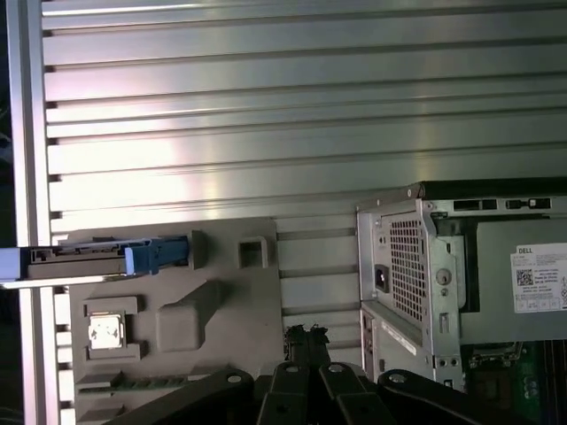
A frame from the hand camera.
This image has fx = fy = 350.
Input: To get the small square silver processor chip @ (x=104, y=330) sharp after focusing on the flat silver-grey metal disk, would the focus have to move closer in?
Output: no
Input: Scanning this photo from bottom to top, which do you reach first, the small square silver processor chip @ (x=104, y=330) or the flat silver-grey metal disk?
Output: the small square silver processor chip
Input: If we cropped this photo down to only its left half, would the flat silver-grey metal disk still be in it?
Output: yes
